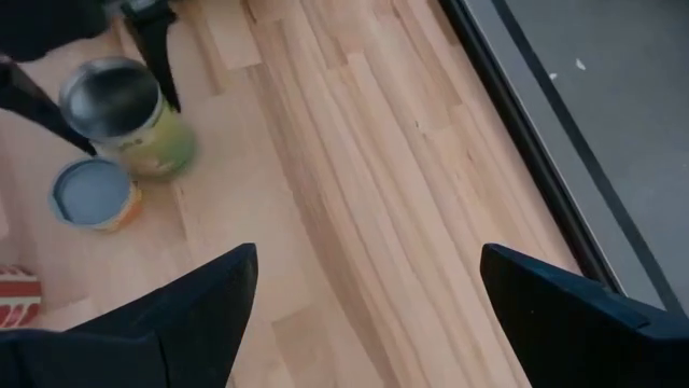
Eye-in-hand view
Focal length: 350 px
Estimate the distance from the camera to the surface at [67, 183].
Answer: 30.3 cm
In this image, which is closer: the surface at [140, 261] or the surface at [511, 177]?
Answer: The surface at [140, 261]
Need depth of the surface at [305, 272] from the camera.
Answer: 34.6 cm
